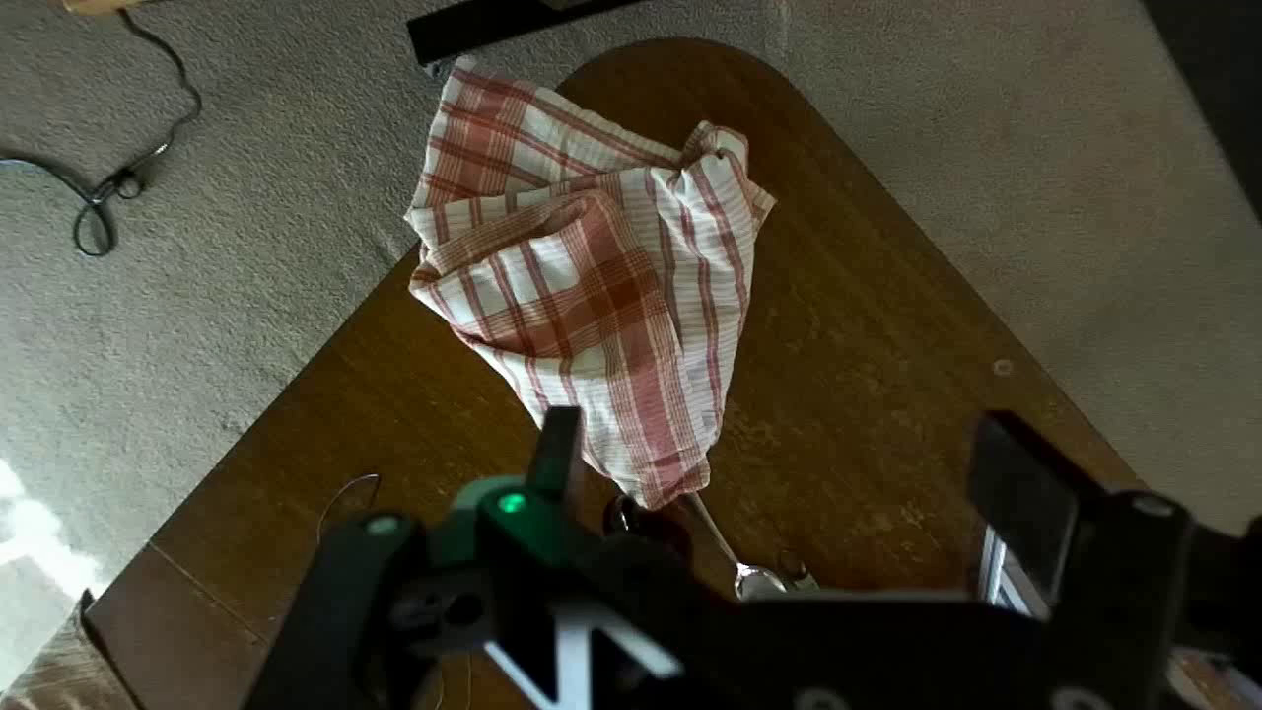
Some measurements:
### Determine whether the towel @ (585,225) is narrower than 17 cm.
No

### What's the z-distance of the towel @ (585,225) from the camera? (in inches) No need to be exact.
21 in

